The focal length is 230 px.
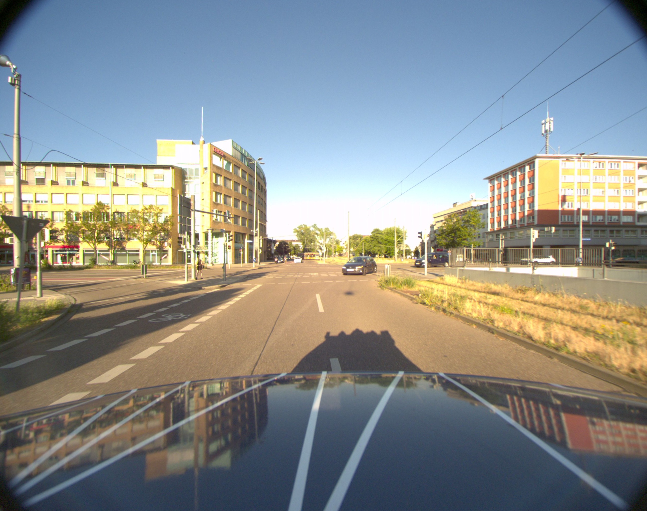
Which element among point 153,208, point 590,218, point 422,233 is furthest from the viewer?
point 590,218

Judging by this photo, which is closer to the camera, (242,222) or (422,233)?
(422,233)

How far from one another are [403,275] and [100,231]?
5146cm

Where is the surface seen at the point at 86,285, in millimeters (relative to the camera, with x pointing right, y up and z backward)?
(-16923, -1924, -16164)

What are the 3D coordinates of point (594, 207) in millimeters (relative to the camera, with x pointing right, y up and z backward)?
(57870, 10761, -48715)

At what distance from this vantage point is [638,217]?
50396mm

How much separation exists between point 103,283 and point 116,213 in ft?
128

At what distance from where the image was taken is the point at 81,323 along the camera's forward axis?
658cm

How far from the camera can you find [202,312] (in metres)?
7.37

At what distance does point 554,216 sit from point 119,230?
3498 inches

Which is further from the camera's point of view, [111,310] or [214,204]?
[214,204]

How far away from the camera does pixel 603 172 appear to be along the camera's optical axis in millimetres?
48442

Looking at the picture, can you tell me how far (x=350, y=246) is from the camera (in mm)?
53909

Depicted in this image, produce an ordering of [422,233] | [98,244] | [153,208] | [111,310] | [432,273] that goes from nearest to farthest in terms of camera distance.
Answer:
[111,310]
[422,233]
[432,273]
[153,208]
[98,244]

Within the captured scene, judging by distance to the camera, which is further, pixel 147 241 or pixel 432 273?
pixel 147 241

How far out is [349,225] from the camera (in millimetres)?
49371

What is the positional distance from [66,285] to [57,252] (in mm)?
43930

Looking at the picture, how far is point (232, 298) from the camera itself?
32.0ft

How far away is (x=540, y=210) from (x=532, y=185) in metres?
5.87

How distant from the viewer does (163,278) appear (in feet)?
63.1

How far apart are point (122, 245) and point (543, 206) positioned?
85915 mm

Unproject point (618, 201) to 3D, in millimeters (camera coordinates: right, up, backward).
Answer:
(63012, 12051, -48720)

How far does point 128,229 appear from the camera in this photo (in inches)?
1755
